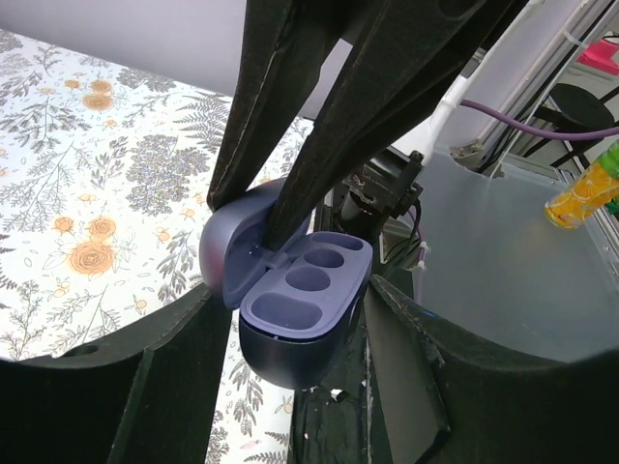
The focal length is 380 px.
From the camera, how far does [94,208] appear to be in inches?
17.22

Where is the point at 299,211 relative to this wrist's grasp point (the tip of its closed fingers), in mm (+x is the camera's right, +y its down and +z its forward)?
(1, -25, -42)

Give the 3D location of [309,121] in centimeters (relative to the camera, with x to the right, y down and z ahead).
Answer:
(1.3, -20.1, 66.8)

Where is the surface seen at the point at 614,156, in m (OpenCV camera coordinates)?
(0.478, -0.121, 0.573)

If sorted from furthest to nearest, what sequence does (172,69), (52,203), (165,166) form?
(172,69) > (165,166) > (52,203)

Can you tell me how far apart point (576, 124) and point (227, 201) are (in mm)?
1727

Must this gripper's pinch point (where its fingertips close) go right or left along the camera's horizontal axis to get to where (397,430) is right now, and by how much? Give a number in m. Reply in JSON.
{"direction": "right", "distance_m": 0.027}

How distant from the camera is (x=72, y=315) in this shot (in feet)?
1.171

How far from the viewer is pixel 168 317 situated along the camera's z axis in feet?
0.320

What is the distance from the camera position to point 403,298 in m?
0.115

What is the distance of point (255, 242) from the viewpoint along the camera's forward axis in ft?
0.362

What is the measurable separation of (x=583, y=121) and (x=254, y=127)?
1756 millimetres

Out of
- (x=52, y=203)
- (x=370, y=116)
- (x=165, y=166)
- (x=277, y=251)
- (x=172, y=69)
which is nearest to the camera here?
(x=370, y=116)

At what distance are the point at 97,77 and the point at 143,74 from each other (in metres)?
0.071

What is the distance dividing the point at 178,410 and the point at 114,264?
0.354m

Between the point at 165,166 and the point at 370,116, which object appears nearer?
the point at 370,116

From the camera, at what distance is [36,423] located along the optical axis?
48mm

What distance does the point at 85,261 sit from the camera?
0.394 m

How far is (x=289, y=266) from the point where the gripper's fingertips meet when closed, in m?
0.033

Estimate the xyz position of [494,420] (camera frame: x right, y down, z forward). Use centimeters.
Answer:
(2.8, 2.7, 5.4)

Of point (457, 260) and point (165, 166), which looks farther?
point (457, 260)

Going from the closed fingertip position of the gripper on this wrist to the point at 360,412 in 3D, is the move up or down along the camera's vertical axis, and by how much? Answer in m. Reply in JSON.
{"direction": "down", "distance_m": 0.157}

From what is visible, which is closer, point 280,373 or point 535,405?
point 535,405

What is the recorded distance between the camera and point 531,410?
4.7cm

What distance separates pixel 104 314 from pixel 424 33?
379mm

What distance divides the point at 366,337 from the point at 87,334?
28.3 centimetres

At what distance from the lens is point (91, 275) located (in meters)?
0.386
